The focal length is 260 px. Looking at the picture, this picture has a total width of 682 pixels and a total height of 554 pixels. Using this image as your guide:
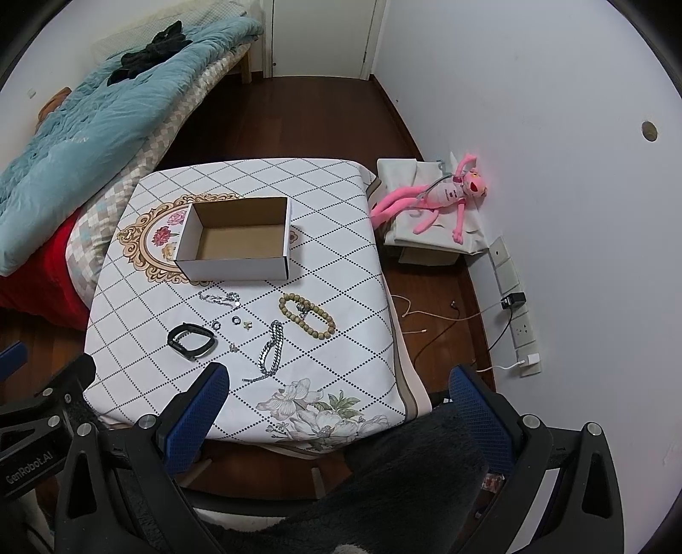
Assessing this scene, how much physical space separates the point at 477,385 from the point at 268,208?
42.4 centimetres

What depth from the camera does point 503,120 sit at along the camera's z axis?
0.576 meters

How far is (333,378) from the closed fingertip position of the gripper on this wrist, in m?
0.257

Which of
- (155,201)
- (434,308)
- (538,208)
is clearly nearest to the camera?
(155,201)

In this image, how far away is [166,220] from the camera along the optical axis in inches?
17.67

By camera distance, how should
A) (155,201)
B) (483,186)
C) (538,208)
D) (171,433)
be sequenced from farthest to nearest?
1. (483,186)
2. (538,208)
3. (155,201)
4. (171,433)

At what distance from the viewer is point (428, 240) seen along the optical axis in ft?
2.653

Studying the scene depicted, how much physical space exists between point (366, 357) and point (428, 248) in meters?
0.556

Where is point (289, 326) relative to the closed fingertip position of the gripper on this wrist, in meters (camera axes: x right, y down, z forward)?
(-0.076, 0.019, 0.265)

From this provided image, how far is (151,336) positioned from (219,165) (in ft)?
1.355

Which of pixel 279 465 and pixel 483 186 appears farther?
pixel 483 186

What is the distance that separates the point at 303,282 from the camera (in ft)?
1.401

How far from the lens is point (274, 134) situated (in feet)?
4.174

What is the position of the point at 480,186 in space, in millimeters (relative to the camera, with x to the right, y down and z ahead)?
(463, -340, 725)

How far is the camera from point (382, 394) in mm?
361

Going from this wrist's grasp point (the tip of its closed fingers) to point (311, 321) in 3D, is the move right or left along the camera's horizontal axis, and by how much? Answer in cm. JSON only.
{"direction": "left", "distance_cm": 4.4}

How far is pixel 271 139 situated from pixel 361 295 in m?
1.244

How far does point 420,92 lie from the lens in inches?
41.73

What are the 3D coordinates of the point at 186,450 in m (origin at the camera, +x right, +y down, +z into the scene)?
(-0.051, 0.054, 0.065)

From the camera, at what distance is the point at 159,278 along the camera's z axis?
0.395 metres

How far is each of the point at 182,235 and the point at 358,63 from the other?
90.98 inches

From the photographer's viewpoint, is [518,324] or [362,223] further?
[518,324]

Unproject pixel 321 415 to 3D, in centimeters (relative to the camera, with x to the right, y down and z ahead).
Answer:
(-2.5, 17.8, 34.3)

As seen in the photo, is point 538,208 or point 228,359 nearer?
point 228,359

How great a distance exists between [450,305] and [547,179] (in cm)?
58.8

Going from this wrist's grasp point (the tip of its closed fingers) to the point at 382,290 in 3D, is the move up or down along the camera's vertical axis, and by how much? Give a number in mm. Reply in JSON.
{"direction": "up", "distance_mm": 34}

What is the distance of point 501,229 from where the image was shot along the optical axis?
706 mm
